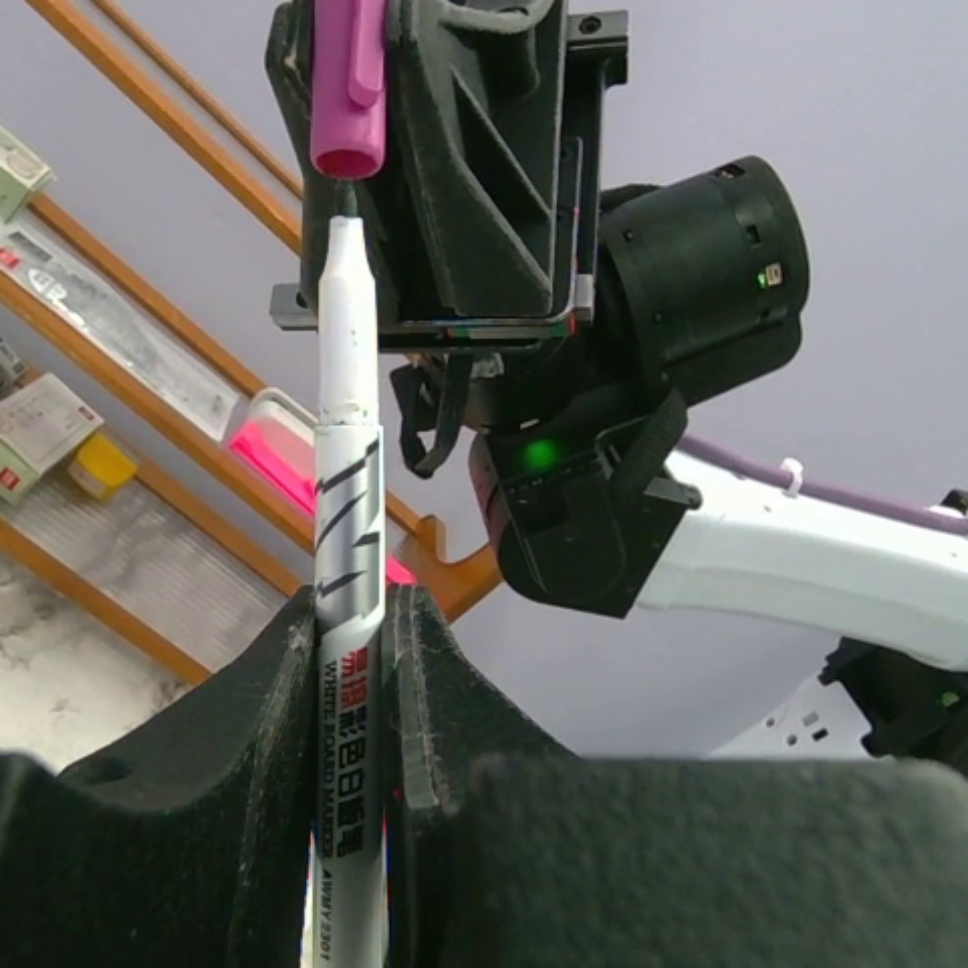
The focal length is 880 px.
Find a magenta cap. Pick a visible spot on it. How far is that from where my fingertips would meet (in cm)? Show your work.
Where the fingertips would meet: at (356, 603), depth: about 14.9 cm
Magenta cap: at (345, 132), depth: about 12.7 cm
Forward = object depth - fingertip depth = 12.7 - 14.9 = -2.2 cm
Right of the fingertips: about -0.1 cm
Down from the fingertips: about -7.1 cm
Distance = sqrt(forward^2 + right^2 + down^2) = sqrt((-2.2)^2 + (-0.1)^2 + (-7.1)^2) = 7.4 cm
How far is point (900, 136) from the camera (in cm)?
61.6
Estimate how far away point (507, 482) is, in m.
0.310
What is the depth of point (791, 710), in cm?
46.2
